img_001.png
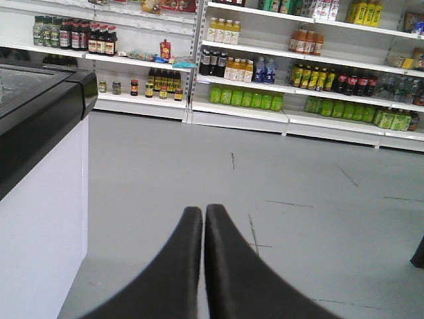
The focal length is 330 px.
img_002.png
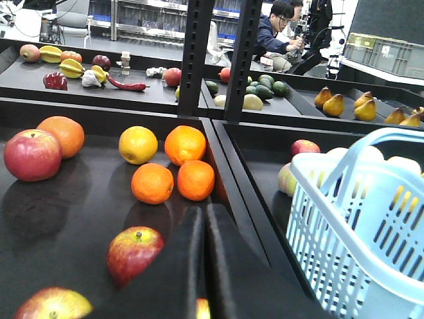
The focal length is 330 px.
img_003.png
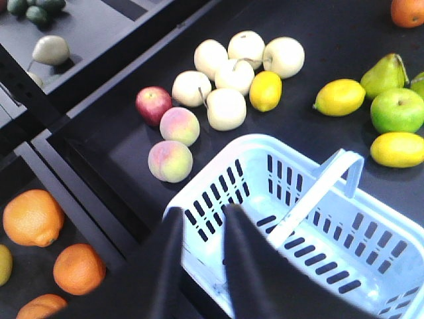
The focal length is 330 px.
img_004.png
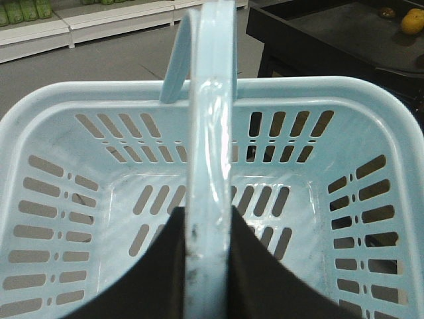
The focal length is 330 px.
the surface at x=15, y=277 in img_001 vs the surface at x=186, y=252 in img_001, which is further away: The surface at x=15, y=277 in img_001.
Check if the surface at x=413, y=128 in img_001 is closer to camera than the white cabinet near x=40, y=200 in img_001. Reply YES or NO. NO.
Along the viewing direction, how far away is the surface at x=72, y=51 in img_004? 2.32 m.
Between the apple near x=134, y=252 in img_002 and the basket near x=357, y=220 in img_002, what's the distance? 0.39 m.
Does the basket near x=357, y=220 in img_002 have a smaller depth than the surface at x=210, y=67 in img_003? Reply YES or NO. YES.
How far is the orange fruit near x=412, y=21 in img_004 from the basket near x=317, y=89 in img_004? 1.33 m.
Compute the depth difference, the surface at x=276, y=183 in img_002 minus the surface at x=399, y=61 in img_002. -1.53 m.
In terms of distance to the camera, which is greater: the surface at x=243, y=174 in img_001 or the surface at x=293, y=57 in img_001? The surface at x=293, y=57 in img_001.
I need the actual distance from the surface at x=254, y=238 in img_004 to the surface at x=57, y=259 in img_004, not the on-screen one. 0.23 m.
